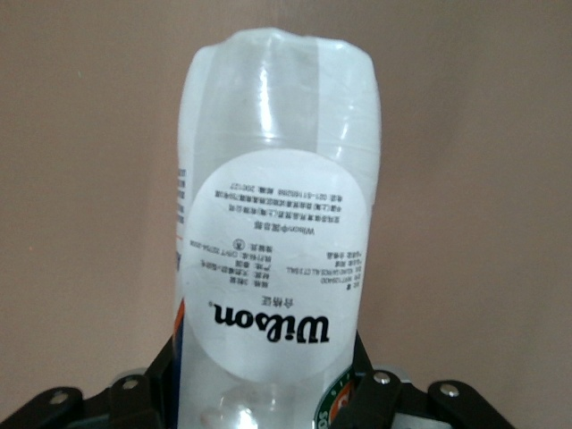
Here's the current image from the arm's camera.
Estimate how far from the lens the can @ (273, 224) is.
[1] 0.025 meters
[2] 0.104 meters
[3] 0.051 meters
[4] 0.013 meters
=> 2
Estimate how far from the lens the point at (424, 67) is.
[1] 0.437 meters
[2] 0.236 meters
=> 2
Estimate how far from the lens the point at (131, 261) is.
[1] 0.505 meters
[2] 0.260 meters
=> 2
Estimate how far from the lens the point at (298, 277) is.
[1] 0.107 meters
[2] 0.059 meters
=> 1
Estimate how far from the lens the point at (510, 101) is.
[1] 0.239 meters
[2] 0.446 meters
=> 1
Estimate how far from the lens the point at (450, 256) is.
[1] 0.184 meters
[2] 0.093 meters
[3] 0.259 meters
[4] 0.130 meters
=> 3
